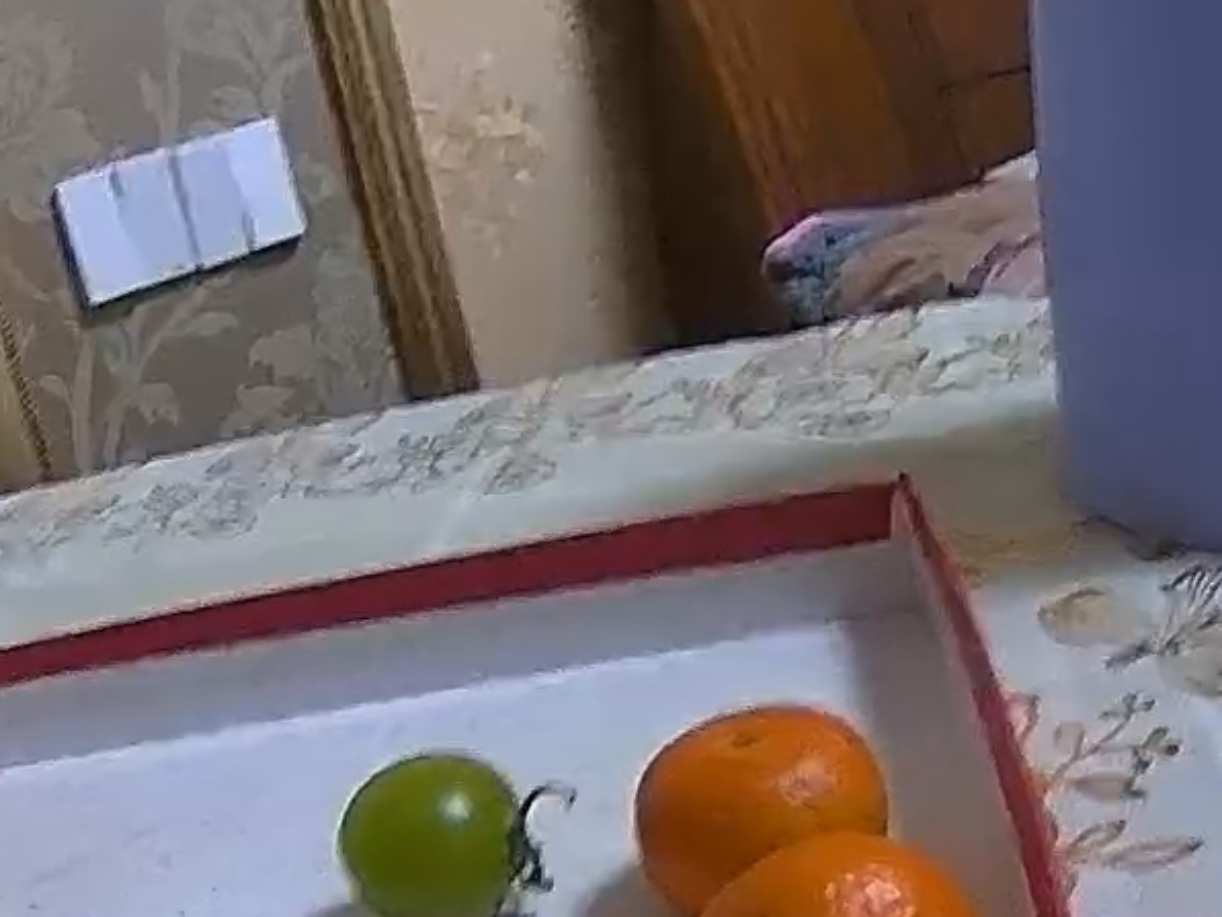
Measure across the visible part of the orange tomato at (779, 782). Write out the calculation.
Real span ≈ 4.4 cm
Edges: (639, 848), (866, 743)
Apparent span = √((866 − 639)² + (848 − 743)²) = 250 px
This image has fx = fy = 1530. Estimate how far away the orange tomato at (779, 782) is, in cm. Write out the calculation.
Depth = focal length × real span ÷ apparent span = 1530 × 4.4 ÷ 250 = 26.9 cm
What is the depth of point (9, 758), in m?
0.40
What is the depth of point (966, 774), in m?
0.30
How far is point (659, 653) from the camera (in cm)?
38.2
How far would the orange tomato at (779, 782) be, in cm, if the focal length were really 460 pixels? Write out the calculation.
Depth = focal length × real span ÷ apparent span = 460 × 4.4 ÷ 250 = 8.1 cm
